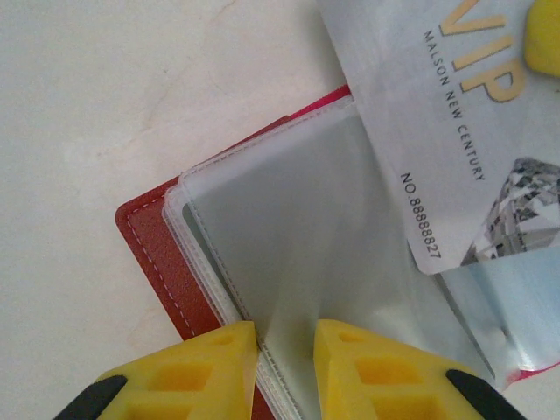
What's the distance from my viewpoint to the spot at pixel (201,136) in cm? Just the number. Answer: 10.2
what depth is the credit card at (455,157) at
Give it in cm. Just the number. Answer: 8.1
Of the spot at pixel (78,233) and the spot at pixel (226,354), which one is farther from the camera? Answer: spot at pixel (78,233)
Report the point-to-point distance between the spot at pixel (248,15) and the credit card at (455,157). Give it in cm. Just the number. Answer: 7.1
